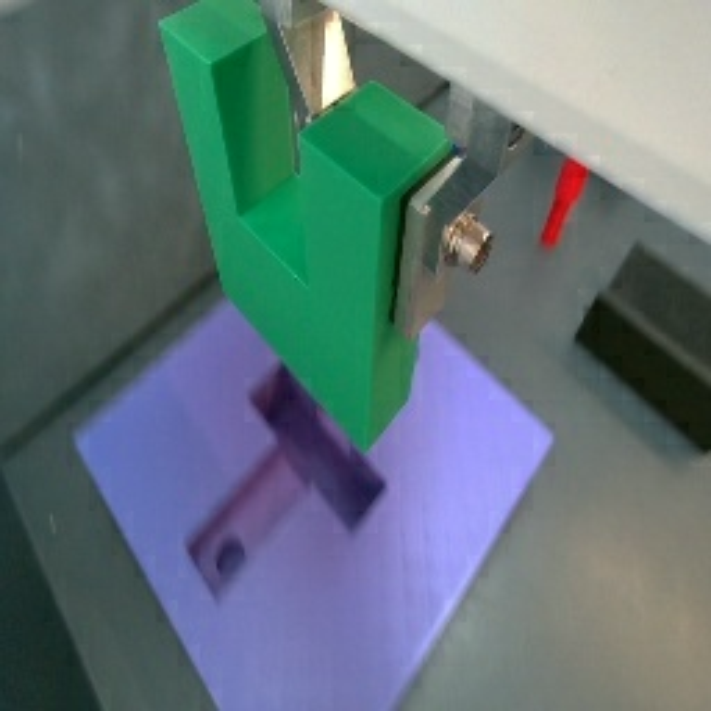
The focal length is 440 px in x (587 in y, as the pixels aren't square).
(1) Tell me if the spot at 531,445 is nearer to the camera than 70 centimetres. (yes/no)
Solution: Yes.
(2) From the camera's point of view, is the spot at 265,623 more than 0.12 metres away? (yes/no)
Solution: Yes.
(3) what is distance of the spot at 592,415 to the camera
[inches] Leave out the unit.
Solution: 14.2
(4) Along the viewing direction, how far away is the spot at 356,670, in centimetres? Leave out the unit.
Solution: 23.4
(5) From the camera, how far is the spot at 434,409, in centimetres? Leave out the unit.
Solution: 30.1
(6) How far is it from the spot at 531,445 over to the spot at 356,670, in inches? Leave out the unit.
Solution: 6.1
